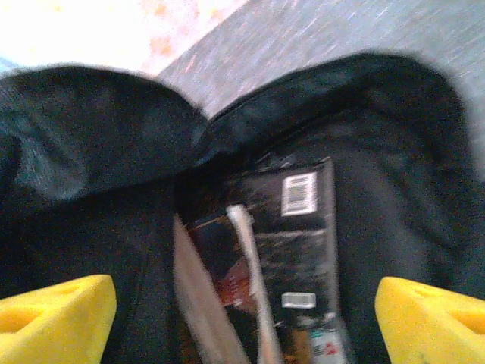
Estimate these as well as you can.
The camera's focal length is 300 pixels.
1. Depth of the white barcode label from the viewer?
Around 27.3 cm.
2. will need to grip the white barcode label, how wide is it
Around 3.3 cm.
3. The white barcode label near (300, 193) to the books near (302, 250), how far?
Around 5.2 cm.
